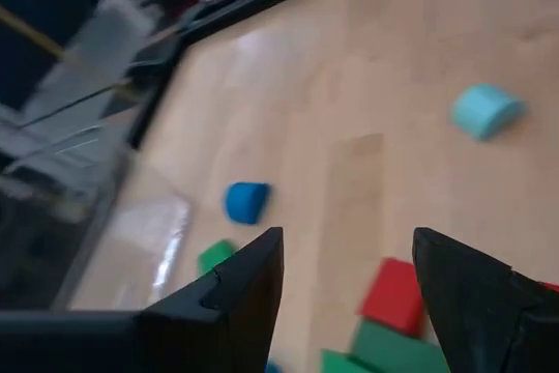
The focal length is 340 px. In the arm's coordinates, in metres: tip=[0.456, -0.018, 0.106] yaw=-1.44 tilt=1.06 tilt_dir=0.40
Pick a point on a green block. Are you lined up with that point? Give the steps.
Green block: at (381, 347)
Spot straight below the gripper: (409, 318)
Offset right in the picture ≈ -0.018 m
Offset up in the picture ≈ -0.010 m
Picture right, in the arm's axes = (cos(yaw), sin(yaw)) = (cos(-1.44), sin(-1.44)) = (0.130, -0.991)
Picture up, in the arm's axes = (-sin(yaw), cos(yaw)) = (0.991, 0.130)
Move = offset right · picture right + offset up · picture up = -0.018 · (0.130, -0.991) + (-0.010) · (0.991, 0.130) = (-0.012, 0.017) m
Goal = tip + move = (0.456, -0.018) + (-0.012, 0.017) = (0.444, -0.001) m
Length of the move = √((-0.012)² + 0.017²) = 0.021 m
Lined up (within 0.02 m)? 0.021 ≥ 0.02, so no
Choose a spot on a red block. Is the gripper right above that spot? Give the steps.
Red block: at (396, 295)
Spot straight below the gripper: (409, 318)
Offset right in the picture ≈ -0.005 m
Offset up in the picture ≈ 0.014 m
Picture right, in the arm's axes = (cos(yaw), sin(yaw)) = (cos(-1.44), sin(-1.44)) = (0.130, -0.991)
Picture up, in the arm's axes = (-sin(yaw), cos(yaw)) = (0.991, 0.130)
Move = offset right · picture right + offset up · picture up = -0.005 · (0.130, -0.991) + 0.014 · (0.991, 0.130) = (0.013, 0.007) m
Goal = tip + move = (0.456, -0.018) + (0.013, 0.007) = (0.469, -0.011) m
Length of the move = √(0.013² + 0.007²) = 0.015 m
Lined up (within 0.02 m)? 0.015 < 0.02, so yes
